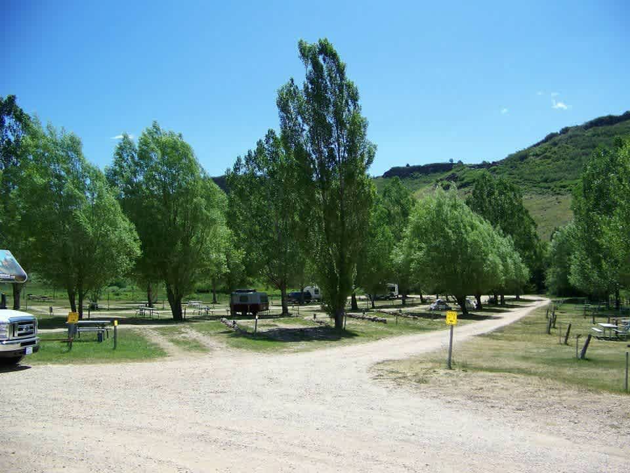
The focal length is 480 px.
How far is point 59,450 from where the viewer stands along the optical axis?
6.39m

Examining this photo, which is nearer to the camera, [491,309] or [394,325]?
[394,325]

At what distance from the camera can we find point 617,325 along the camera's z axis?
27.4 metres

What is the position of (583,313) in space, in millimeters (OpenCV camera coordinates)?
(24844, 7128, 44344)

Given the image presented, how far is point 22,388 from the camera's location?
33.7 ft

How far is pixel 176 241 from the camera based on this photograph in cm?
3138

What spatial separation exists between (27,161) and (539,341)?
28423mm

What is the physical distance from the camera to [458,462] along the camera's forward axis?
21.0 ft

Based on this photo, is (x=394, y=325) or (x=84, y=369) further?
(x=394, y=325)

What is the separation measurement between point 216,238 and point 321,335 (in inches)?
484

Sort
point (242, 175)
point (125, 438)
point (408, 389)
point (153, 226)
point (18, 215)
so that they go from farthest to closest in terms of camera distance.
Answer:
1. point (242, 175)
2. point (153, 226)
3. point (18, 215)
4. point (408, 389)
5. point (125, 438)

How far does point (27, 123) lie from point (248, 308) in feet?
62.2

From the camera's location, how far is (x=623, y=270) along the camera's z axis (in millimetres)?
29734

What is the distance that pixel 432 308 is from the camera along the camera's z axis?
149 feet

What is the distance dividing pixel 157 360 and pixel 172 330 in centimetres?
921

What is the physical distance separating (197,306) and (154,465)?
106 ft

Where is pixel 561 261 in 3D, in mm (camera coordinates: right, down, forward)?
(35704, 3661, 69500)

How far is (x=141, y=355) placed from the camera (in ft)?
52.6

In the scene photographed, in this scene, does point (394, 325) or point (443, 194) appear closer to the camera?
point (394, 325)

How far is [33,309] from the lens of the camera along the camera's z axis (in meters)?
35.8

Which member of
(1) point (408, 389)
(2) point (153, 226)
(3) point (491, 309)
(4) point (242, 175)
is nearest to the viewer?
(1) point (408, 389)

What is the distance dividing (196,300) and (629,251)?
164ft

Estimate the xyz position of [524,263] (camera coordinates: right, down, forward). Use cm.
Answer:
(2948, 374, 6744)
